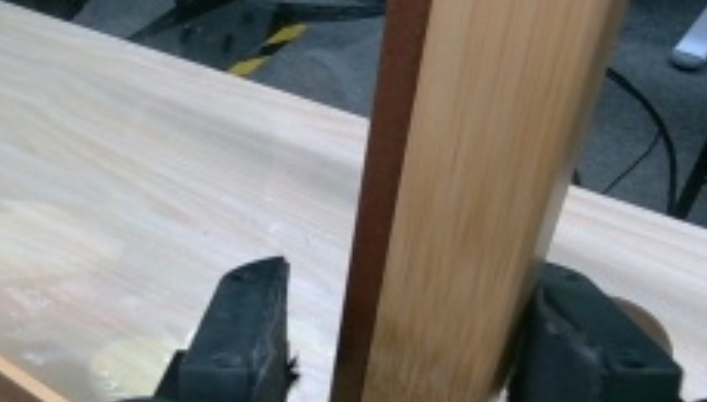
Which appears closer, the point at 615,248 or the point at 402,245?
the point at 402,245

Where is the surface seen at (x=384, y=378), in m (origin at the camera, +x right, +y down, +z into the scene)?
(0.004, 0.025, 0.091)

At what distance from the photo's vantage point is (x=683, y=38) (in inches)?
60.34

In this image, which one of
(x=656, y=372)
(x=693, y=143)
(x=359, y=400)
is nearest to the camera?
(x=656, y=372)

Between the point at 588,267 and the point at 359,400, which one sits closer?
the point at 359,400

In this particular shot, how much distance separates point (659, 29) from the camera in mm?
1624

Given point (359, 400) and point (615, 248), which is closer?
point (359, 400)

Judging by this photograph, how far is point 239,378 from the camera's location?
7.1 cm

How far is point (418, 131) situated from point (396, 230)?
1.3cm

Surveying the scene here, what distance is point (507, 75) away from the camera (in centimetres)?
7.0

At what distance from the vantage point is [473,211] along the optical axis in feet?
0.253

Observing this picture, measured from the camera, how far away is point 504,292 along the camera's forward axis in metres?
0.080

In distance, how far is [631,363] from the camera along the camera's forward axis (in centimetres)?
7.1

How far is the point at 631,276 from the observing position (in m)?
0.307

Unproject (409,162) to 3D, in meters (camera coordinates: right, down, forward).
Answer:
(0.006, -0.004, 0.078)

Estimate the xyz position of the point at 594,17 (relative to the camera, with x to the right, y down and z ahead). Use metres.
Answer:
(0.023, -0.017, 0.066)

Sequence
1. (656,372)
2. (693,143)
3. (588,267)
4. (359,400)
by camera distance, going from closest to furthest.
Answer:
(656,372) → (359,400) → (588,267) → (693,143)

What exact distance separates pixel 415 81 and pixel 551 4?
0.63 inches

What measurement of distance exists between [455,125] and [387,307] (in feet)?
0.085

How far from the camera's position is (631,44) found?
1590mm
